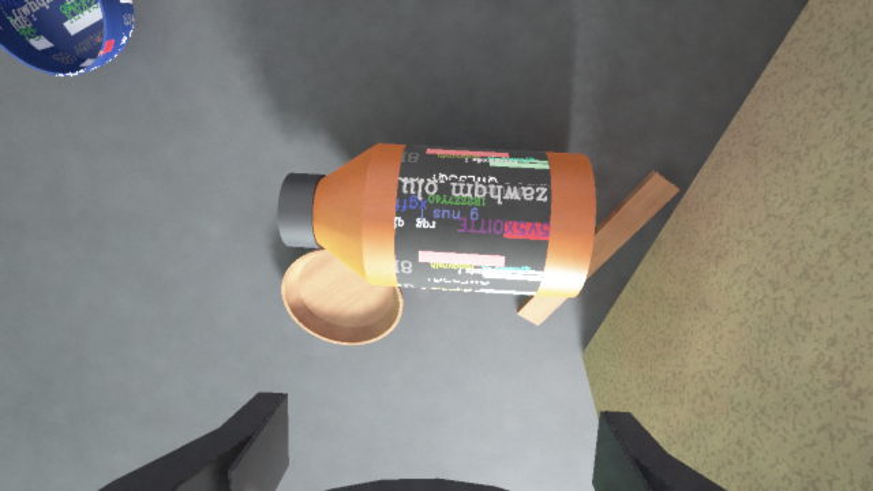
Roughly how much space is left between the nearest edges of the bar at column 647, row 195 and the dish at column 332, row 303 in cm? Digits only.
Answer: 6
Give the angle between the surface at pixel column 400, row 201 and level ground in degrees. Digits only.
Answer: 40
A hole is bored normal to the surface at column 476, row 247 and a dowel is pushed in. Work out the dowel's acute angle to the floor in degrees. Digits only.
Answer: 80
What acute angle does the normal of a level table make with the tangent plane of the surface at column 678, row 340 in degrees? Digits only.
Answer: 0
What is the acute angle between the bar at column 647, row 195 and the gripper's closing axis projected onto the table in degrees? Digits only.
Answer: 59
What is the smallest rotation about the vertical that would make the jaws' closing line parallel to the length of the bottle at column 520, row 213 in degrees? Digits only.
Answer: 0
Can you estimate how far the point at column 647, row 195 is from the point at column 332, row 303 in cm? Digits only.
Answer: 16
